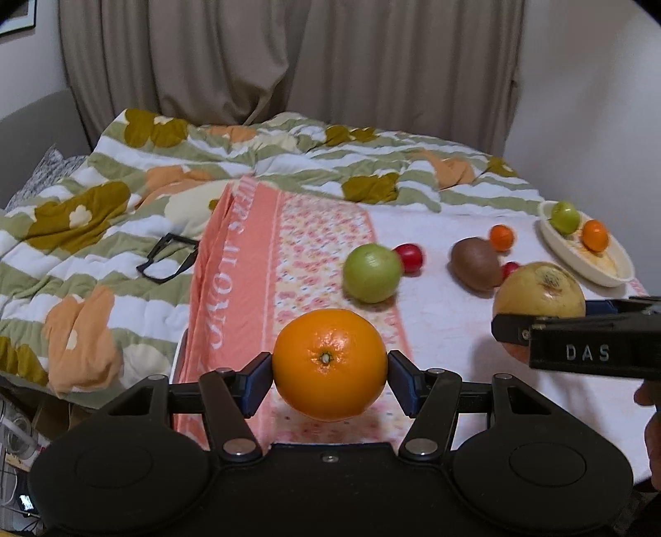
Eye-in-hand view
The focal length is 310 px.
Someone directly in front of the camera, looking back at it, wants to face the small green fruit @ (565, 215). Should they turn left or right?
Left

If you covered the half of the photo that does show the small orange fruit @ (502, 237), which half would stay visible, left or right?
Left

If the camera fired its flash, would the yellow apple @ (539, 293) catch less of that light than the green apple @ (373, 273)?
No

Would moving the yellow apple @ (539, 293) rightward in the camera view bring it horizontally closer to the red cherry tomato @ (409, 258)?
No

